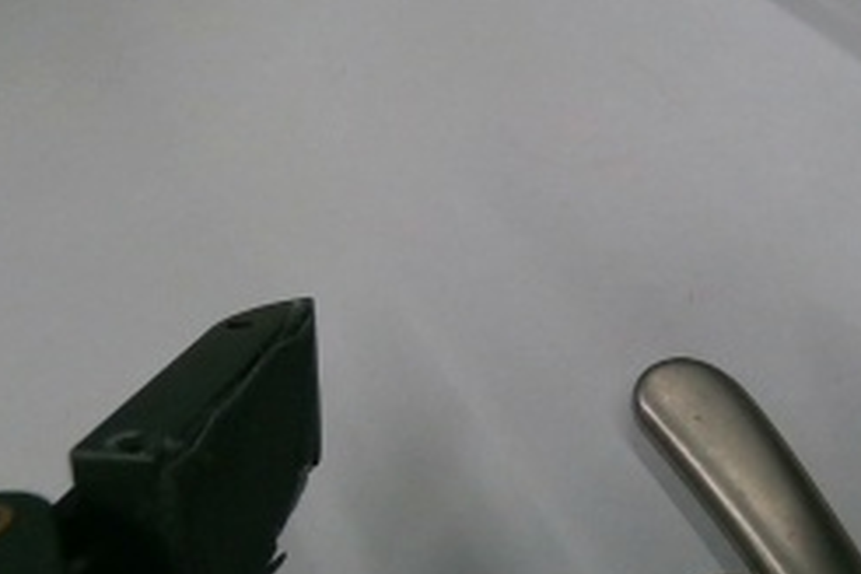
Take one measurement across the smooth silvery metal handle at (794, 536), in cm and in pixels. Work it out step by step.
True size ≈ 1.4 cm
Edges: (752, 566), (829, 512)
Size in pixels = √((829 − 752)² + (566 − 512)²) = 94 px
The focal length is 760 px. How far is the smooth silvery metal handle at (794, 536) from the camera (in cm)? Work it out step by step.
Depth = focal length × true size / size in pixels = 760 × 1.4 / 94 = 11.3 cm
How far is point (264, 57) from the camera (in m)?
0.19
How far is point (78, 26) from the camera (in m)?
0.20
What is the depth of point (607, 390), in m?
0.13
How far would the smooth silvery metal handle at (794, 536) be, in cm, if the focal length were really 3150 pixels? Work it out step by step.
Depth = focal length × true size / size in pixels = 3150 × 1.4 / 94 = 46.9 cm
